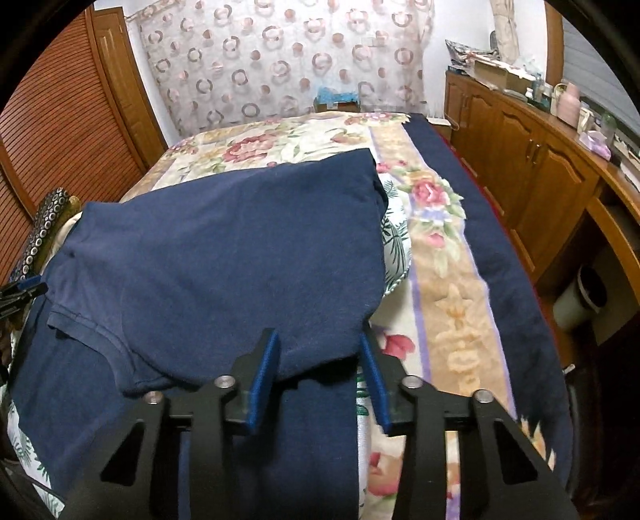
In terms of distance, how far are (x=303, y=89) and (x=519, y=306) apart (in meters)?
1.841

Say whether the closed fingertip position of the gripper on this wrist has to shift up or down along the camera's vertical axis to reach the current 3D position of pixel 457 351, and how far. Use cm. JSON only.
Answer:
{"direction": "down", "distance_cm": 9.0}

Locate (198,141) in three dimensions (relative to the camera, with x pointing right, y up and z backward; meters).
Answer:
(-0.639, 0.708, -1.089)

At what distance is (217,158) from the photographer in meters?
0.913

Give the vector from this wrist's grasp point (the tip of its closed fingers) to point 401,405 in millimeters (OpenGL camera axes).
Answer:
(25, -5, 62)

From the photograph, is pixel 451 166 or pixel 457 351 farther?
pixel 451 166

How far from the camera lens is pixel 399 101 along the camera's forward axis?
1.444 meters

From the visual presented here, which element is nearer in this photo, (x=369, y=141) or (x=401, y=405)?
(x=401, y=405)

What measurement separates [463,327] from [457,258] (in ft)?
0.515

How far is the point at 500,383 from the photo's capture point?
29.9 cm

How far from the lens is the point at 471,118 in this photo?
1.130m

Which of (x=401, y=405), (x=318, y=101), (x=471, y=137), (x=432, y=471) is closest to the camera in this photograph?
(x=432, y=471)

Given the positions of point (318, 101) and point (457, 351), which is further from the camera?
point (318, 101)

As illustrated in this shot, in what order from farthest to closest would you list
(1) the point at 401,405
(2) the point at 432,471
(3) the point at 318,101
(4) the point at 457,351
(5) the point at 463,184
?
(3) the point at 318,101
(5) the point at 463,184
(4) the point at 457,351
(1) the point at 401,405
(2) the point at 432,471

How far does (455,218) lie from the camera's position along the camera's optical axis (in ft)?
1.744

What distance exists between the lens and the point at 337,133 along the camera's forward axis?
2.962 feet

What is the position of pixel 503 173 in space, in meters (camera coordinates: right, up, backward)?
(0.982, 0.529, -0.970)

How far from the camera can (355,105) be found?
4.448 ft

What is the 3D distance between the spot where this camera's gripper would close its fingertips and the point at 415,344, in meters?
0.291

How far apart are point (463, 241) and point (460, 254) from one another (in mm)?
44

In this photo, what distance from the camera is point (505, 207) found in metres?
1.020

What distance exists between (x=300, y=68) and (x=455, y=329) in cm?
184.9

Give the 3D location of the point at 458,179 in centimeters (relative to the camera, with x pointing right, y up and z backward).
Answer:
(43.3, 28.9, -64.2)

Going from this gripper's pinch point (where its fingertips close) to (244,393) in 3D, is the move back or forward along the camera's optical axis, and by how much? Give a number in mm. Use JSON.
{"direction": "back", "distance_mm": 58}

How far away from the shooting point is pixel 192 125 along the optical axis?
1.649 metres

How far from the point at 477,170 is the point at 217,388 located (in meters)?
1.706

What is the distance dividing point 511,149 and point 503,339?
3.587 feet
